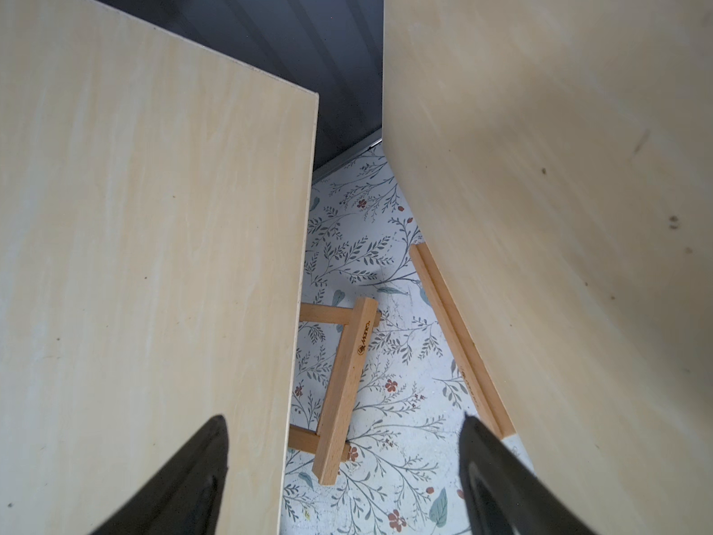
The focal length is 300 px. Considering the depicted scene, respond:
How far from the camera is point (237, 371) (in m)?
0.208

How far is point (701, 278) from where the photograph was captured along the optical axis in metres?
0.092

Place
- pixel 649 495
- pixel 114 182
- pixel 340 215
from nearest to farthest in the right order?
pixel 649 495
pixel 114 182
pixel 340 215

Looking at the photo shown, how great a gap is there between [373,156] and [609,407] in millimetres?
419

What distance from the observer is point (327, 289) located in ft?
1.500

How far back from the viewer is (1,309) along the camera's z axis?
0.145 meters

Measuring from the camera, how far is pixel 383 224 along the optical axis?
1.457 ft

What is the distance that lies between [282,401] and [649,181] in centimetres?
22.5

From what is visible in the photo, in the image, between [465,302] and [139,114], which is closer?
[139,114]

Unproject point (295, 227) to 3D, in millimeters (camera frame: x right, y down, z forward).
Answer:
(-48, -30, 234)

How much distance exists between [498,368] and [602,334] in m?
0.133

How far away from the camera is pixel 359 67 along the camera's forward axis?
1.350ft

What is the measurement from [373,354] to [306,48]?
14.73 inches

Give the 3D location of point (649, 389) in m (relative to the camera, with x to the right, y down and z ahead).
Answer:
(0.117, 0.045, 0.125)

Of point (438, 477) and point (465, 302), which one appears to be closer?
point (465, 302)

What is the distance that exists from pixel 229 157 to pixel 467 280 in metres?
0.213

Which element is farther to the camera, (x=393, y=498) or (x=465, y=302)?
(x=393, y=498)

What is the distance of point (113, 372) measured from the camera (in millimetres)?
170

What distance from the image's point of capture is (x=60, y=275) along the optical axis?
158 mm

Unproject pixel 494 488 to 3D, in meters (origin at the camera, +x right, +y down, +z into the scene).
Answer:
(0.034, 0.050, 0.076)

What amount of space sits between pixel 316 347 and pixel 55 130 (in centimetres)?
34.8

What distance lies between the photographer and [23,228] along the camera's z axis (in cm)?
15.0

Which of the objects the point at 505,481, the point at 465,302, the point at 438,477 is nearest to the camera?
the point at 505,481
